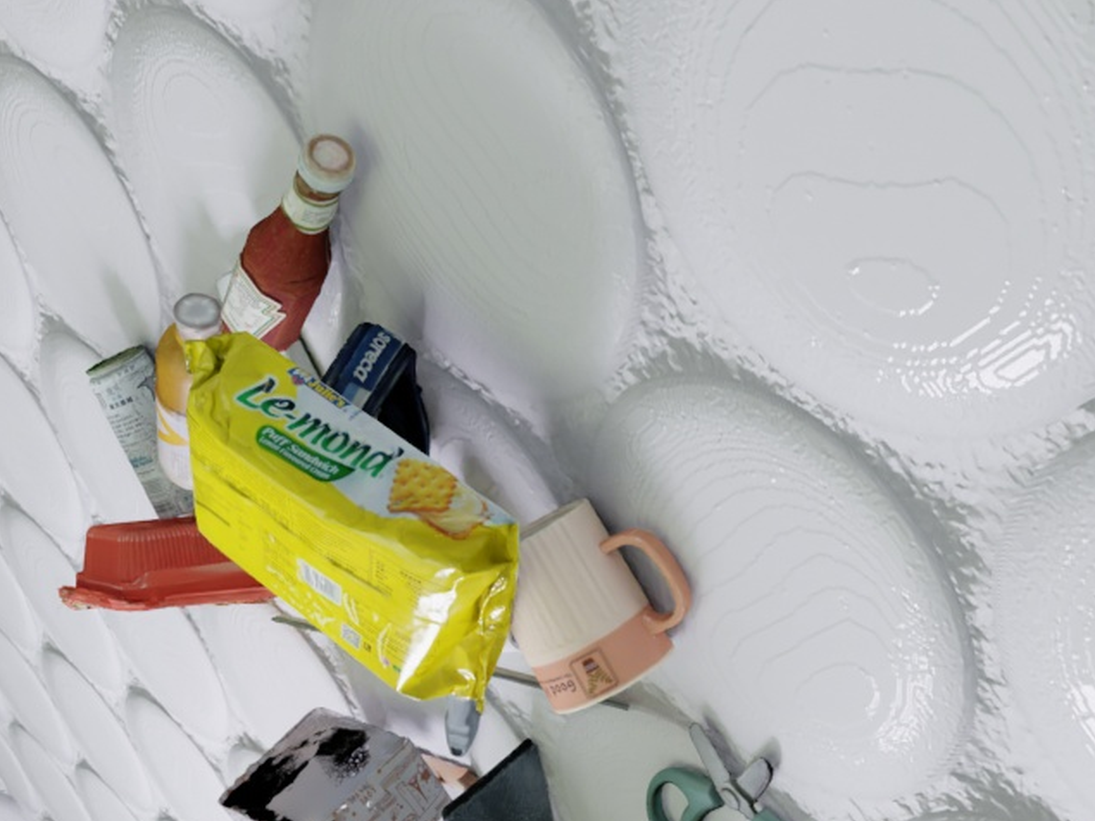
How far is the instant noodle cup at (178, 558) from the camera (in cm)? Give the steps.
Edges: (59, 597), (260, 584)
Actual size ≈ 17.9 cm
Size in the image = √((260 − 59)² + (597 − 584)²) = 201 px
Focal length ≈ 1580 px
Distance from the camera = focal length × actual size ÷ size in the image = 1580 × 17.9 ÷ 201 = 140.7 cm
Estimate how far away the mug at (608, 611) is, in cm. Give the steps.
Edges: (542, 516), (637, 681)
Actual size ≈ 11.4 cm
Size in the image = √((637 − 542)² + (681 − 516)²) = 190 px
Distance from the camera = focal length × actual size ÷ size in the image = 1580 × 11.4 ÷ 190 = 94.8 cm
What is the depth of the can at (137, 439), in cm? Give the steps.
Edges: (123, 349), (168, 518)
Actual size ≈ 15.3 cm
Size in the image = √((168 − 123)² + (518 − 349)²) = 175 px
Distance from the camera = focal length × actual size ÷ size in the image = 1580 × 15.3 ÷ 175 = 138.1 cm
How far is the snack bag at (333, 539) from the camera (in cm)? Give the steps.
Edges: (187, 408), (507, 643)
Actual size ≈ 23.8 cm
Size in the image = √((507 − 187)² + (643 − 408)²) = 397 px
Distance from the camera = focal length × actual size ÷ size in the image = 1580 × 23.8 ÷ 397 = 94.7 cm
